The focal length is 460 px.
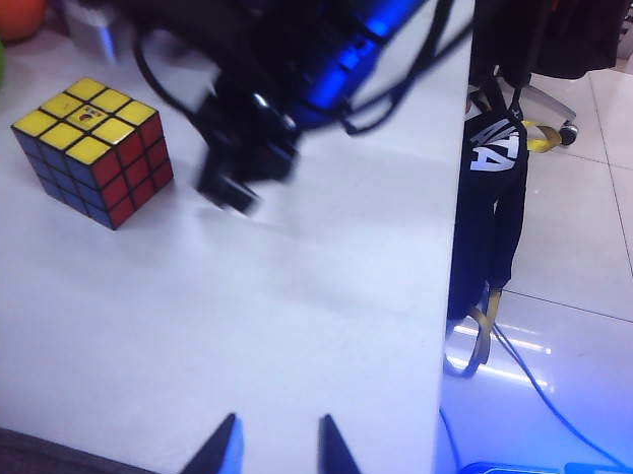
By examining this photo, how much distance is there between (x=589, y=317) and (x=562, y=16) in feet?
2.564

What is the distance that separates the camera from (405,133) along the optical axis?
380mm

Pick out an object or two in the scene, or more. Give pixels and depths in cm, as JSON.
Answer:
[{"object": "black hanging strap", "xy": [491, 144], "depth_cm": 89.9}]

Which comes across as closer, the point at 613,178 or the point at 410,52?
the point at 410,52

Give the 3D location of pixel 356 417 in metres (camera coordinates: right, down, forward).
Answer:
(0.021, 0.095, 0.241)

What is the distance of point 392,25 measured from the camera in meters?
0.198

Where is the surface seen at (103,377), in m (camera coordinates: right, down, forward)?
(-0.109, 0.072, 0.240)

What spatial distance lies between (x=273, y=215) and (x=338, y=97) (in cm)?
10.9

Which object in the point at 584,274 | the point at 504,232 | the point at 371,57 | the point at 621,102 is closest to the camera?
the point at 371,57

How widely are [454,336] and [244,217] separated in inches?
38.95

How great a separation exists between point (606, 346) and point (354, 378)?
121.4cm

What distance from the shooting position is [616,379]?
1146mm

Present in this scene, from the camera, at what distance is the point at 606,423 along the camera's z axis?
1.076 meters

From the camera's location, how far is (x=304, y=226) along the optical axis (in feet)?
1.022

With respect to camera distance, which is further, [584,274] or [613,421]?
[584,274]

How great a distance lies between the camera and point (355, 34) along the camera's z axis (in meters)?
0.197

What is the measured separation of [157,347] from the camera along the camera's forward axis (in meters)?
0.252

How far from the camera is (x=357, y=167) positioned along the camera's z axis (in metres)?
0.350
